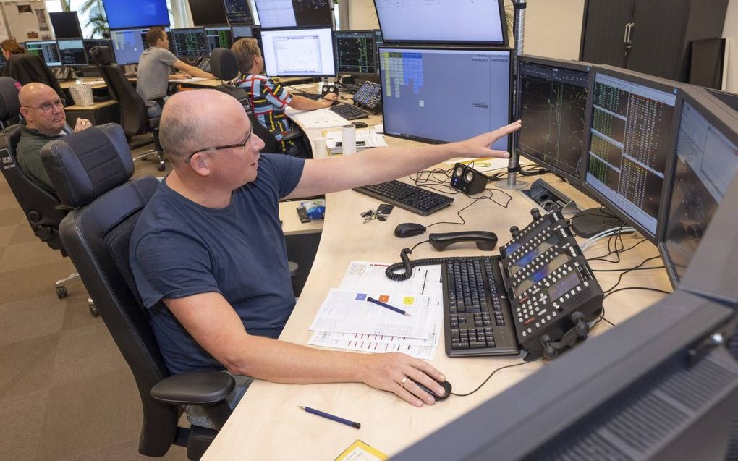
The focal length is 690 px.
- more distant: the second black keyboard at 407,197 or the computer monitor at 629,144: the second black keyboard
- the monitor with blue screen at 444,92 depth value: 2.6 m
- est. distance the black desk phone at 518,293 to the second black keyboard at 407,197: 0.8 m
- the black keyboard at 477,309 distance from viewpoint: 1.6 m
